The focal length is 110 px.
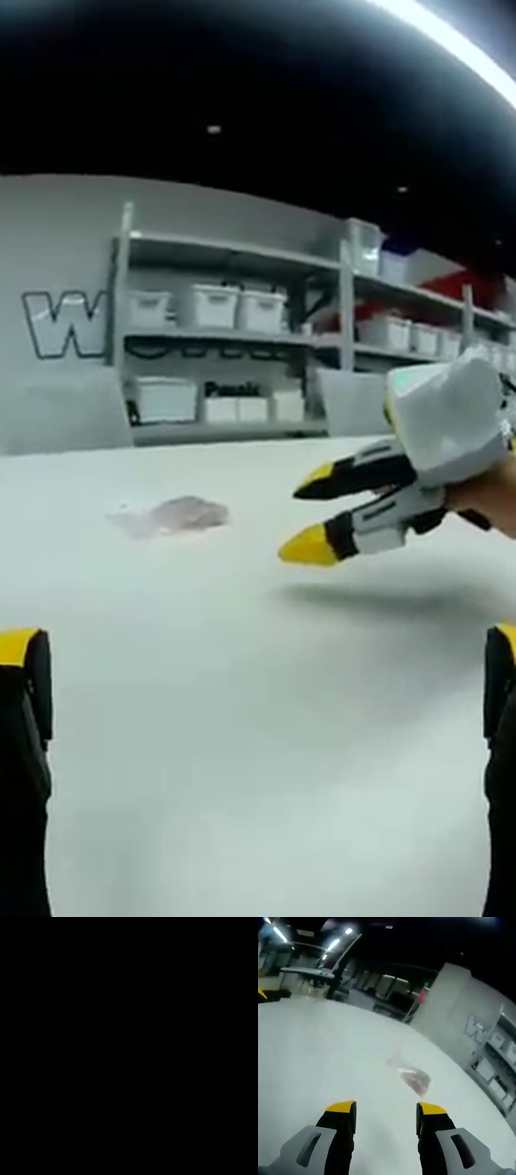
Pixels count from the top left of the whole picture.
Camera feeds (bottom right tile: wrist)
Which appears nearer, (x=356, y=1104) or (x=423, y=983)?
(x=356, y=1104)

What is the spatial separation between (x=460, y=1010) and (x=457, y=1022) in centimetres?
31.4

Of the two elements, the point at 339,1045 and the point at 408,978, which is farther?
the point at 408,978

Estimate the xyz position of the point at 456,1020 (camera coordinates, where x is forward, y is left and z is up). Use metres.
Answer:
(2.203, -1.585, 0.594)

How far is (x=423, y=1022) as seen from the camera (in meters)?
2.54

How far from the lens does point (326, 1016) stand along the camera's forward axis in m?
0.34

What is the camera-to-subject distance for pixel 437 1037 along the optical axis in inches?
98.39

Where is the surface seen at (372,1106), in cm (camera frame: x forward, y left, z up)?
(15.4, 2.1, -9.2)

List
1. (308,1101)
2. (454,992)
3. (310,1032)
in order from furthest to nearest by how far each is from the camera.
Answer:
(454,992) > (310,1032) > (308,1101)

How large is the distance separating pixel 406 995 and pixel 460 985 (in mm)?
1874

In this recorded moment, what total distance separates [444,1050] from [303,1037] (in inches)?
105.78

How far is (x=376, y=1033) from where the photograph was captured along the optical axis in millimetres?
429

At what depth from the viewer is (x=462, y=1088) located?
0.41m

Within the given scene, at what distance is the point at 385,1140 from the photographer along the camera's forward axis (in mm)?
112

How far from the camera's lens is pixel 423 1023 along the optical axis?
254.1 cm

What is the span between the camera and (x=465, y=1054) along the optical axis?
2.09 metres

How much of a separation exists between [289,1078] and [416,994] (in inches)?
147.04
